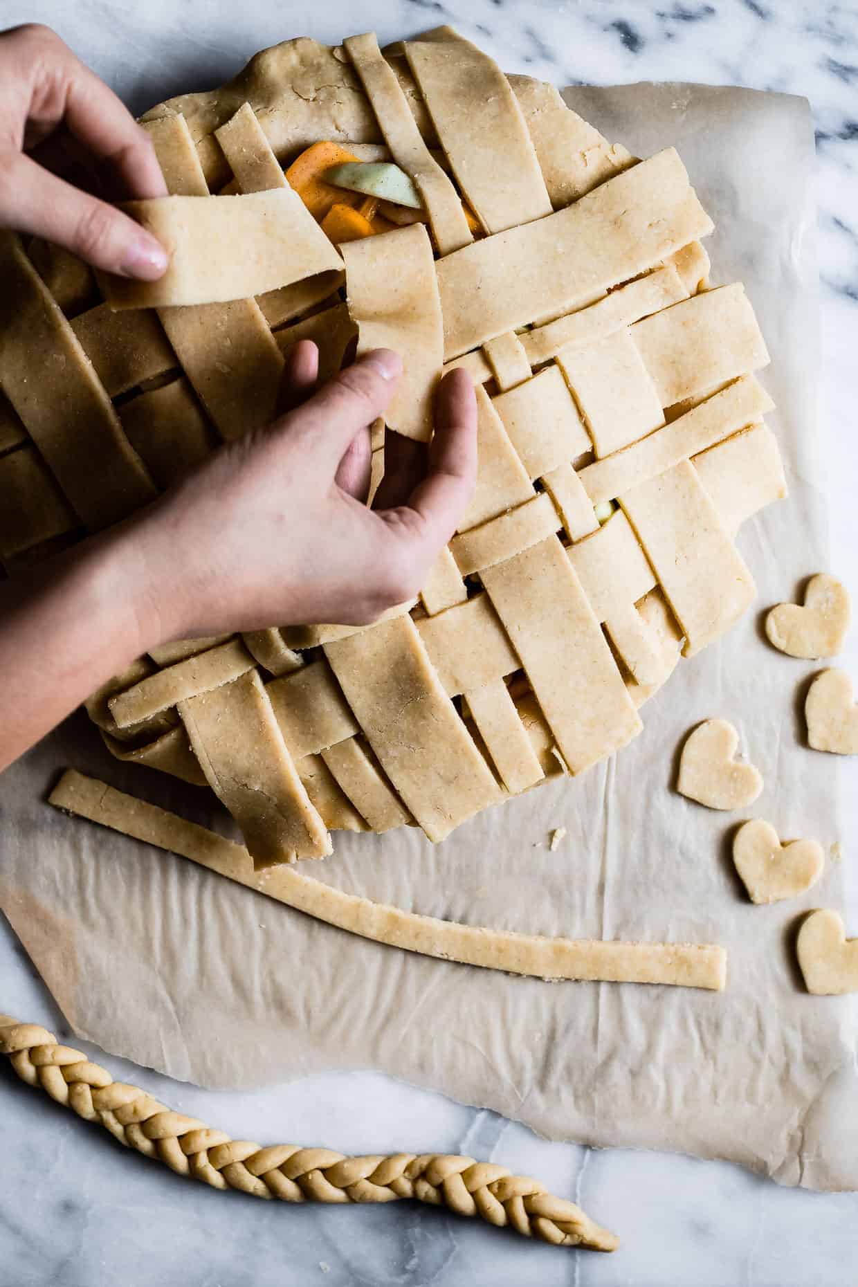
depth to the raw pie dough at x=395, y=919: 625 millimetres
the heart-shaped dough cutout at x=775, y=863 measured width: 35 millimetres
the heart-shaped dough cutout at x=775, y=863 to the pale green apple slice at x=376, y=182 straight line: 294 millimetres
the raw pie dough at x=395, y=919 grasp width: 14 millimetres
the raw pie dough at x=395, y=919 end-to-end length: 263 millimetres
the pale green apple slice depth (from camera): 540 millimetres
